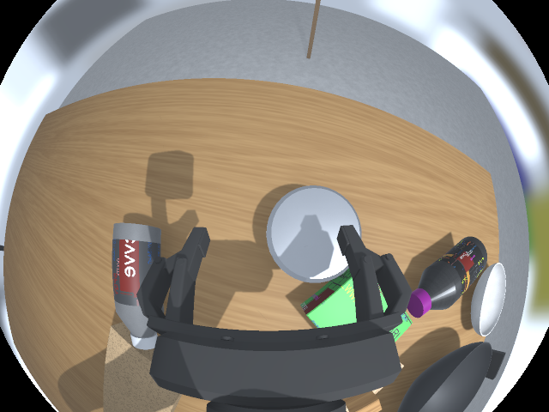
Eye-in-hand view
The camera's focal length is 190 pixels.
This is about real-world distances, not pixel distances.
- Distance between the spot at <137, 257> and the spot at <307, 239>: 14.9 cm
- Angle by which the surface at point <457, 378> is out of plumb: 45 degrees
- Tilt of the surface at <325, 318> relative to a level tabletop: 0 degrees
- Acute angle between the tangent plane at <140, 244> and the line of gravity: 41 degrees
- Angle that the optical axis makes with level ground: 75 degrees
